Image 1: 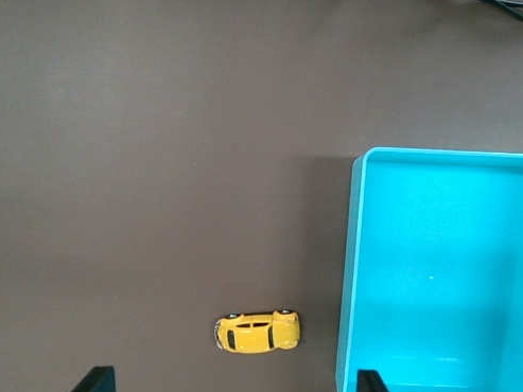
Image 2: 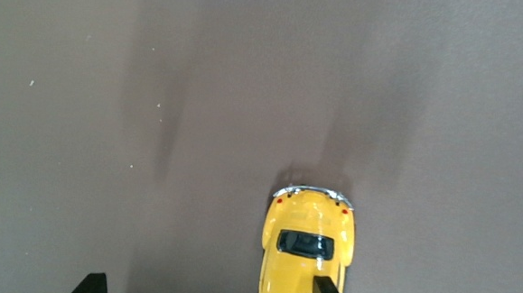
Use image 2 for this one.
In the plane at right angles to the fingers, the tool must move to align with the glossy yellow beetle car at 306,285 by 4.4 cm to the right and 0.1 cm down.
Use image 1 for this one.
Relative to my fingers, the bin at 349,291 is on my right.
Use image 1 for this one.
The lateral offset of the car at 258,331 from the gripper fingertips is 0.4 cm to the right.
